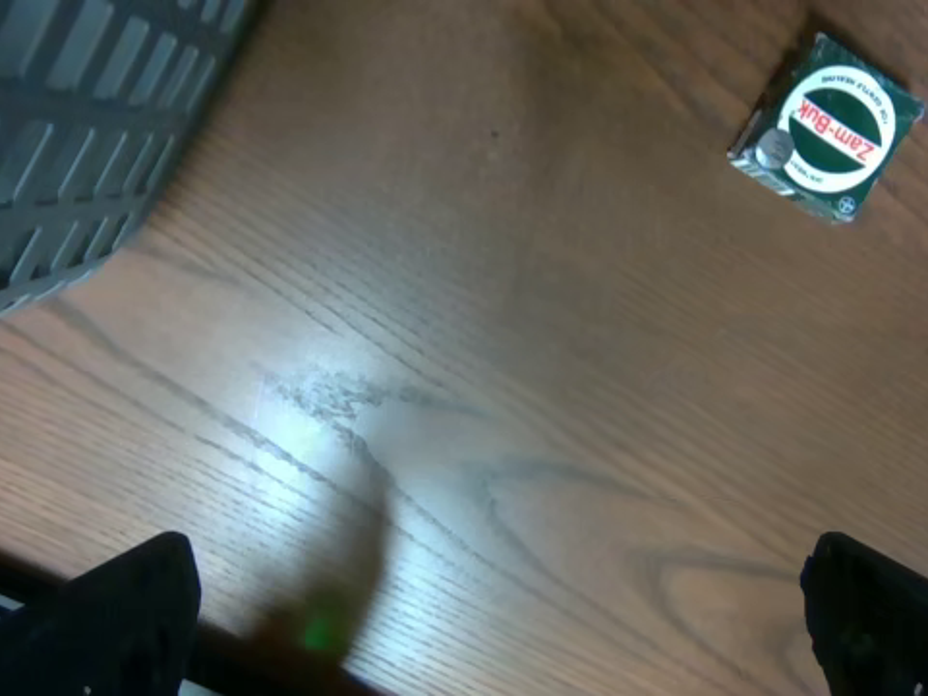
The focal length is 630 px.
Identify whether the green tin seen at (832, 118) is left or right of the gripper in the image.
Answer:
Right
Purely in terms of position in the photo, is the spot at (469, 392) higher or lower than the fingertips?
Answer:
Higher
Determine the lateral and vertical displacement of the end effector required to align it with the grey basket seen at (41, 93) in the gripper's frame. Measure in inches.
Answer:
Left 4.5 in; up 2.4 in
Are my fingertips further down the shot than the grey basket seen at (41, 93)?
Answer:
Yes
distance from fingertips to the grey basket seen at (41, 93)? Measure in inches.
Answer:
6.5 in
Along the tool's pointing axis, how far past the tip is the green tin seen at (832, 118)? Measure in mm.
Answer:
234 mm
